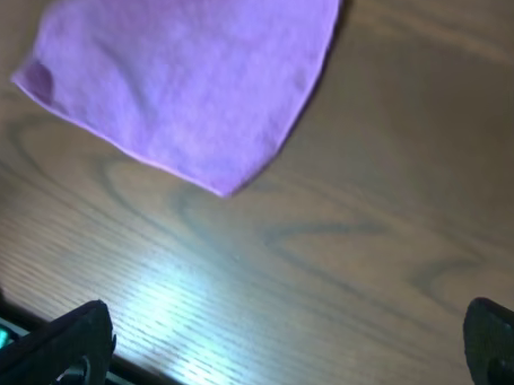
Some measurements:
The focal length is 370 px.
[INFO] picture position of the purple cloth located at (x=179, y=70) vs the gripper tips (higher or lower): Higher.
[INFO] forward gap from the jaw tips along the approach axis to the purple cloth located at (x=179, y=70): 12.7 inches.
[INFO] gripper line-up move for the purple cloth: 4.3 inches left / 1.2 inches up.
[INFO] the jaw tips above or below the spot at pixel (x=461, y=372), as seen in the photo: Above.
